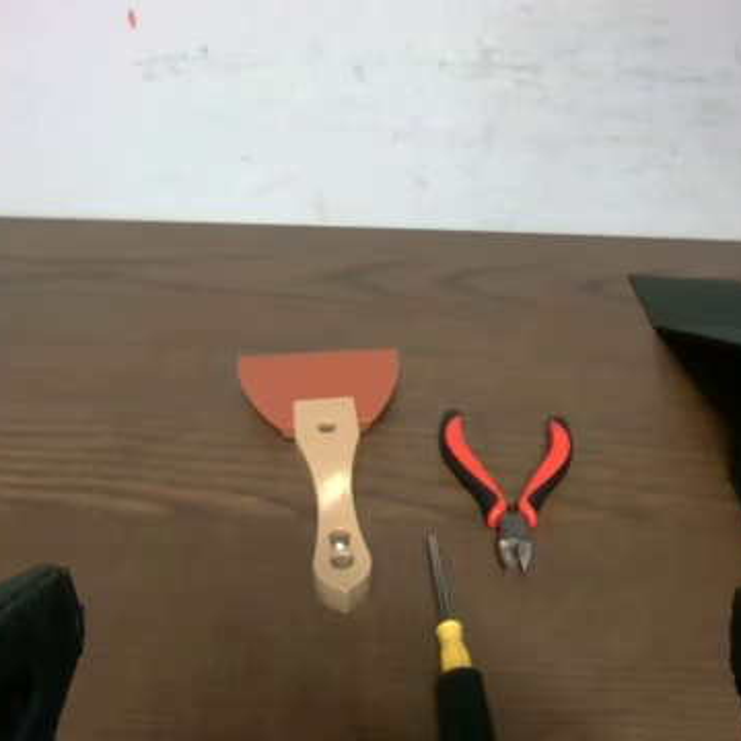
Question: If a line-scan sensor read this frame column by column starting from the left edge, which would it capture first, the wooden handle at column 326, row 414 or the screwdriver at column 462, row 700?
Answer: the wooden handle

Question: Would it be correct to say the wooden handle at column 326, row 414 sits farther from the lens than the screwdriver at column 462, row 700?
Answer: yes

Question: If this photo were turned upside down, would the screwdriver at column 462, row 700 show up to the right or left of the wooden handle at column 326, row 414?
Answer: left

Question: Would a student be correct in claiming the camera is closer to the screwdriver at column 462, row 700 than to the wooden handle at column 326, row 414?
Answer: yes

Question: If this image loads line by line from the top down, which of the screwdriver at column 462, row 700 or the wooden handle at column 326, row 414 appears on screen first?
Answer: the wooden handle

